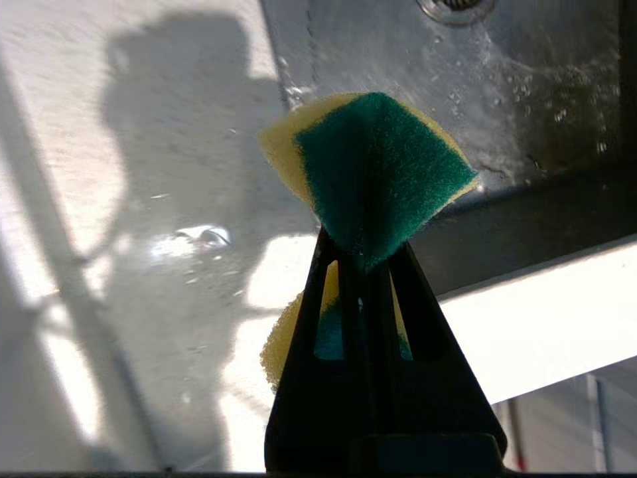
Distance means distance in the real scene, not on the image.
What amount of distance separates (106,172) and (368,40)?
1.182 ft

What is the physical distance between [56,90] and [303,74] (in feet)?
0.962

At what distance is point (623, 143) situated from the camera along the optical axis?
0.568 m

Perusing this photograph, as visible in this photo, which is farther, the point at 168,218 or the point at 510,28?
the point at 510,28

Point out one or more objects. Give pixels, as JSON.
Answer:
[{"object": "yellow-and-green sponge", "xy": [374, 173]}]

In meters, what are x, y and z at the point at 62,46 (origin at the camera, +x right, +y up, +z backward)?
(-0.160, 0.121, -0.271)

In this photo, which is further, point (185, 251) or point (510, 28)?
point (510, 28)

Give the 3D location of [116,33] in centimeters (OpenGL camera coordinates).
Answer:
(-12.9, 13.2, -27.7)

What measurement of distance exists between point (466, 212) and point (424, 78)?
6.81 inches

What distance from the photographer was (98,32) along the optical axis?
0.275m

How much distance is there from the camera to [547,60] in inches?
21.63

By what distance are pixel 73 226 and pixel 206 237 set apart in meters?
0.084

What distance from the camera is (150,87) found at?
28.5 centimetres

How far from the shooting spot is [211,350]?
1.011 ft

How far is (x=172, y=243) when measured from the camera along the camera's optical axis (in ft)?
0.970

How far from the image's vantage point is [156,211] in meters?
0.291

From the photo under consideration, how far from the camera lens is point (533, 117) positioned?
1.828ft

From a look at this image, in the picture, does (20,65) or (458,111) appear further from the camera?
(458,111)
